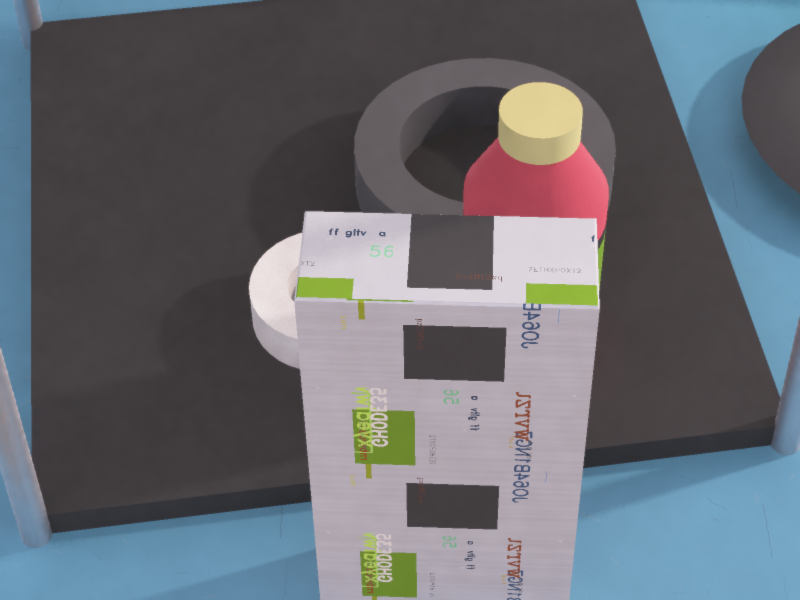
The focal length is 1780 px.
Where along the depth axis is the box seen at <446, 401>, counting from the camera? A rough figure will do.
=> Roughly 56 centimetres.
Okay, how far behind the surface at <577, 488> does the surface at <264, 410> sit? A rough figure will do.
=> Roughly 13 centimetres.
The surface at <87, 136> from the box seen at <446, 401>, distance? A rough figure will do.
=> Roughly 33 centimetres.
